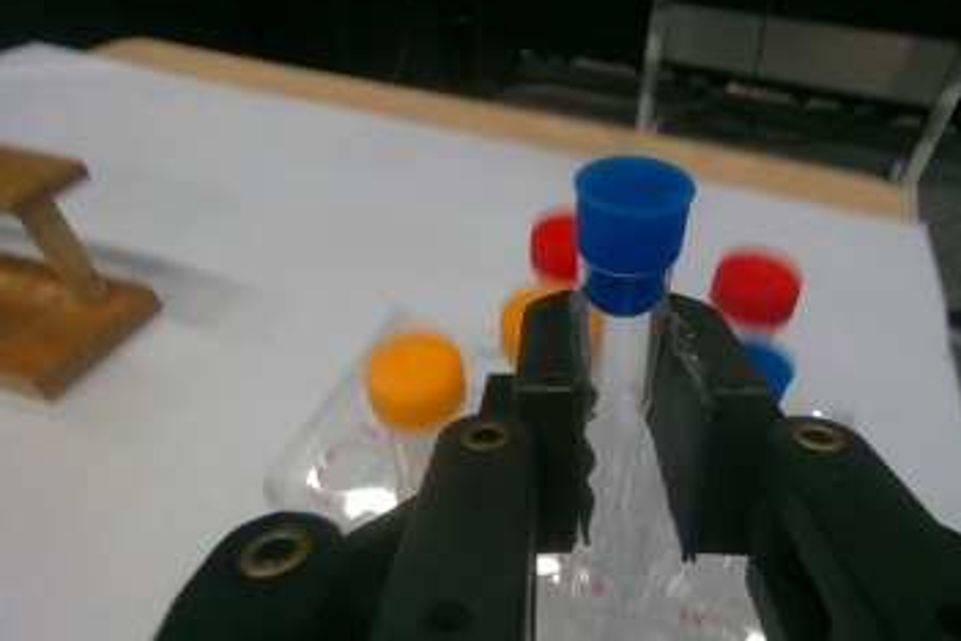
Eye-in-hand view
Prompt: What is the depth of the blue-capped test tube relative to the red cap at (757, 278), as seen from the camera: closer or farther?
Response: Closer

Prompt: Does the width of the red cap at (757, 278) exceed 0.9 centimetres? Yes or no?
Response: Yes

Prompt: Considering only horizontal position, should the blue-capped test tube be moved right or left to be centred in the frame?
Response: Left

